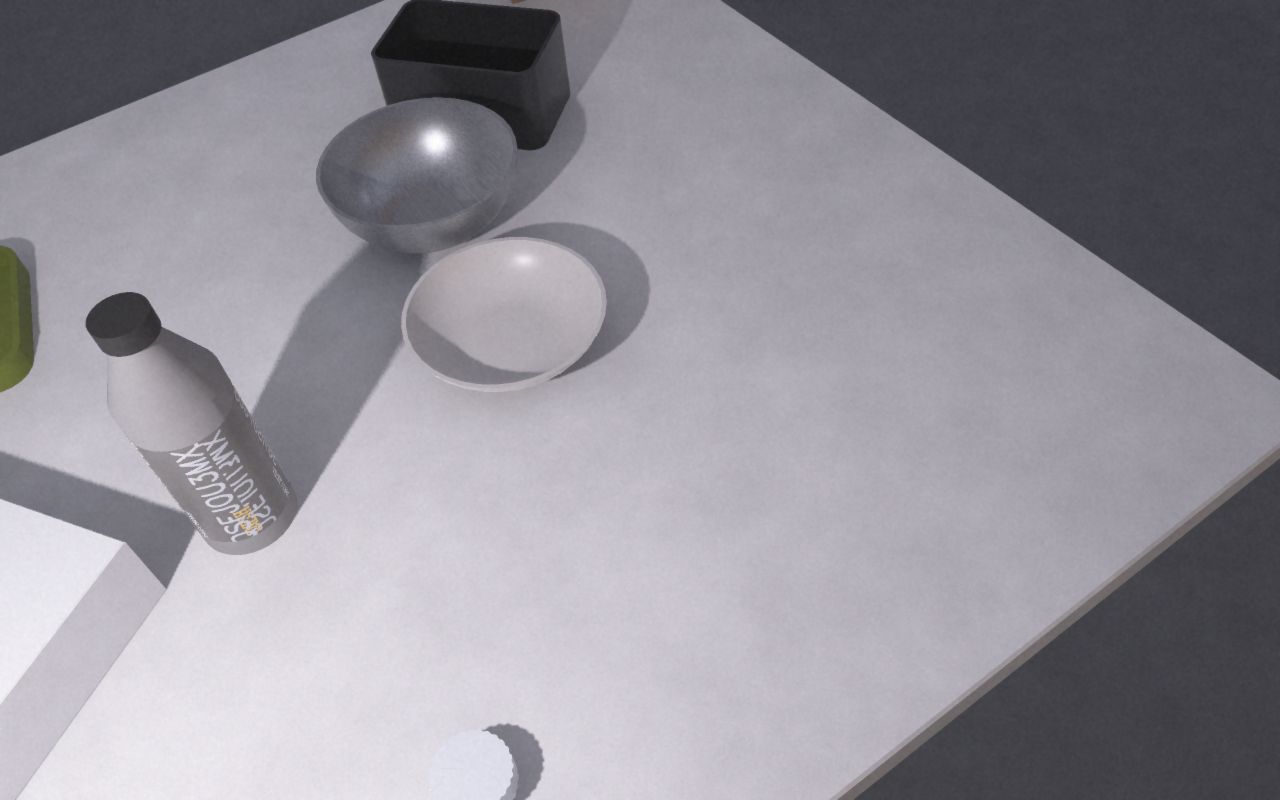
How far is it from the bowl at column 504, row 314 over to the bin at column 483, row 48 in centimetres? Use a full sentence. Measured in 3D, the distance from the bowl at column 504, row 314 to the bin at column 483, row 48 is 28.0 cm.
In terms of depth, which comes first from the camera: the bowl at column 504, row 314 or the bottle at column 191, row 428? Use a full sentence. Between the bottle at column 191, row 428 and the bowl at column 504, row 314, the nearer to the camera turns out to be the bottle.
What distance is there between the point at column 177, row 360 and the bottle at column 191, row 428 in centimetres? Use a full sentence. The distance separating the point at column 177, row 360 and the bottle at column 191, row 428 is roughly 3.6 cm.
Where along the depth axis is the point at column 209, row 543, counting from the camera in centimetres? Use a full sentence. The distance between the lens and the point at column 209, row 543 is 61.5 cm.
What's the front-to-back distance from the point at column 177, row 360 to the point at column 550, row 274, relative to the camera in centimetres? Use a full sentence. Depth-wise, the point at column 550, row 274 exceeds the point at column 177, row 360 by 20.7 cm.
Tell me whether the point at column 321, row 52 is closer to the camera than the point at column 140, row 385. no
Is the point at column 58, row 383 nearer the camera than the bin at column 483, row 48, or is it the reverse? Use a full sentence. Looking at the point at column 58, row 383 and the bin at column 483, row 48, the camera sits closer to the point at column 58, row 383.
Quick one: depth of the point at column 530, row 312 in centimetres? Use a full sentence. From the lens, the point at column 530, row 312 is about 71.8 cm away.
